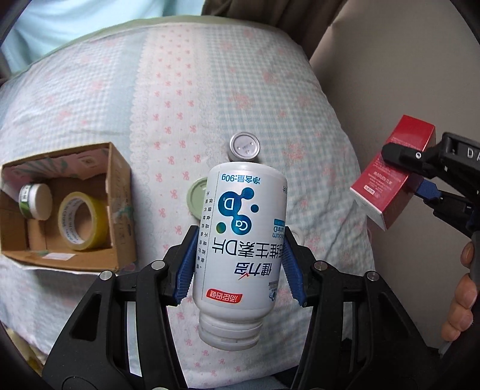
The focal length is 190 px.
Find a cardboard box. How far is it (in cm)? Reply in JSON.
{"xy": [114, 252], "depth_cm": 17.1}
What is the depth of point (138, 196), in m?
0.283
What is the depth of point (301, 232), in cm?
32.8
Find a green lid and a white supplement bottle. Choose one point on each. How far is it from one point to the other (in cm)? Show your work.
Green lid: at (195, 195), depth: about 27.2 cm
White supplement bottle: at (242, 222), depth: about 8.4 cm
Difference in the image plane: about 6.7 cm
Depth difference = 27.2 - 8.4 = 18.8 cm
Distance = sqrt(difference in the image plane^2 + depth difference^2) = sqrt(6.7^2 + 18.8^2) = 20.0 cm
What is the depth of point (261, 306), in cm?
7.9
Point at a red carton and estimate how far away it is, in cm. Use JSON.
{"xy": [382, 190], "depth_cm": 12.2}
